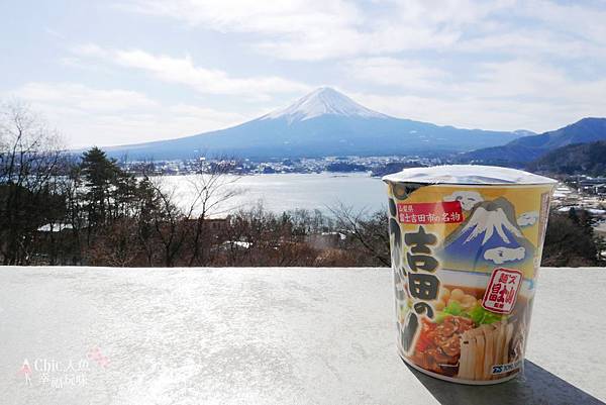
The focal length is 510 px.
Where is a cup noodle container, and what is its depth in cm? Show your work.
Pixel: (466, 267)
Edge pixels: (462, 382), (470, 166)
Size in pixels = sqrt((470 - 462)^2 + (382 - 166)^2) = 216 px
Real size: about 11.9 cm
Depth = focal length * real size / size in pixels = 510 * 11.9 / 216 = 28.1 cm
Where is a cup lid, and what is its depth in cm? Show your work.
Pixel: (467, 175)
Edge pixels: (384, 177), (556, 181)
Size in pixels = sqrt((556 - 384)^2 + (181 - 177)^2) = 172 px
Real size: about 9.4 cm
Depth = focal length * real size / size in pixels = 510 * 9.4 / 172 = 27.9 cm
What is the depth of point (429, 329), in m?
0.279
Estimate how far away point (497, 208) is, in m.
0.277
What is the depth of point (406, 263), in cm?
27.9
